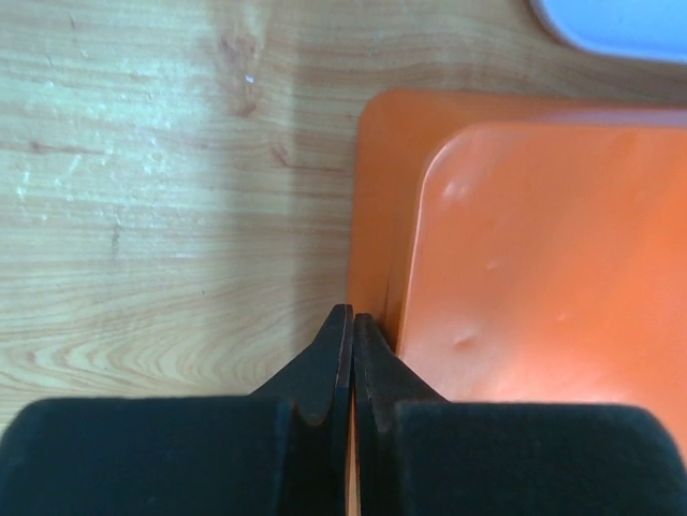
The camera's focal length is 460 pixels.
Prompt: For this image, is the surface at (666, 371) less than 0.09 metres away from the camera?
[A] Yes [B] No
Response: B

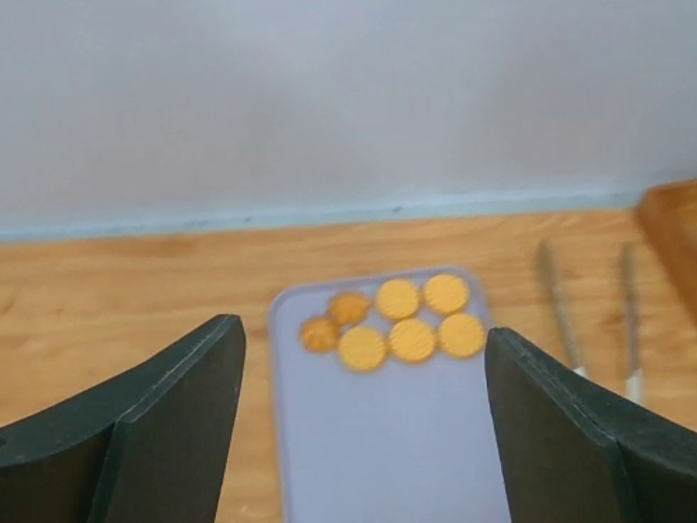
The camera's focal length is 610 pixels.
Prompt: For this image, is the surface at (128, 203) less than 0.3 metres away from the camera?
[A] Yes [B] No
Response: B

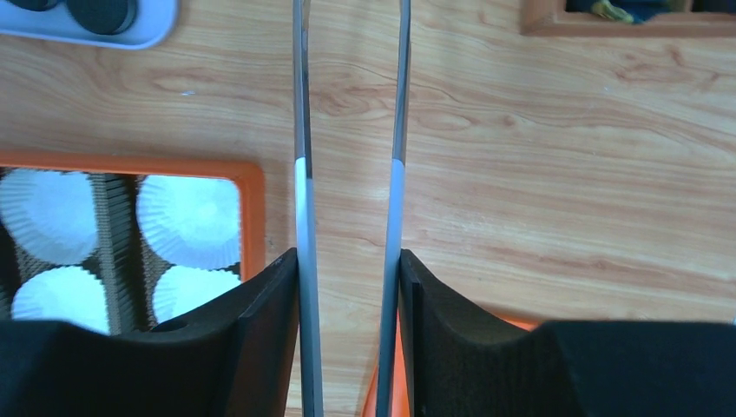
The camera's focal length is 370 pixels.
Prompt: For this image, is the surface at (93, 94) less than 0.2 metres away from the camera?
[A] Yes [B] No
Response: B

